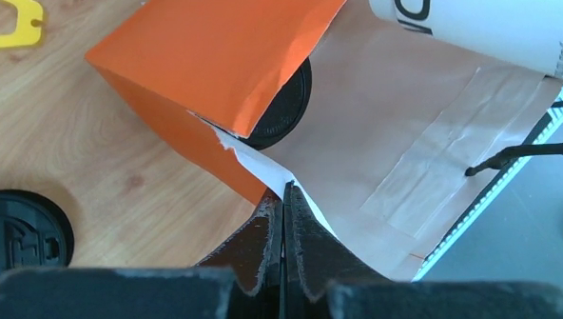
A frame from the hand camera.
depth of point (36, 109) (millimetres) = 348
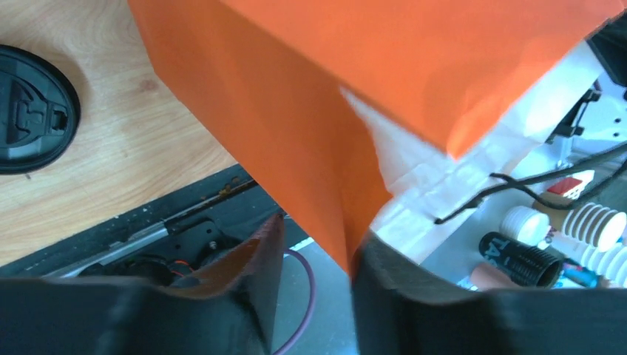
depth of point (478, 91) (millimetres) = 80
